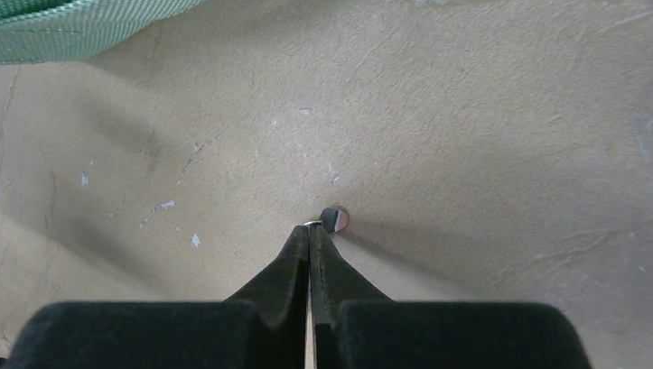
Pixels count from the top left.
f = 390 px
Of the spot at pixel [256, 195] and the spot at pixel [439, 37], the one nearer the lens is the spot at pixel [439, 37].
From the viewpoint, the spot at pixel [241, 270] is farther than the spot at pixel [221, 39] by approximately 3.6 cm.
Comparing the spot at pixel [272, 197] with the spot at pixel [566, 135], the object at greater depth is the spot at pixel [272, 197].
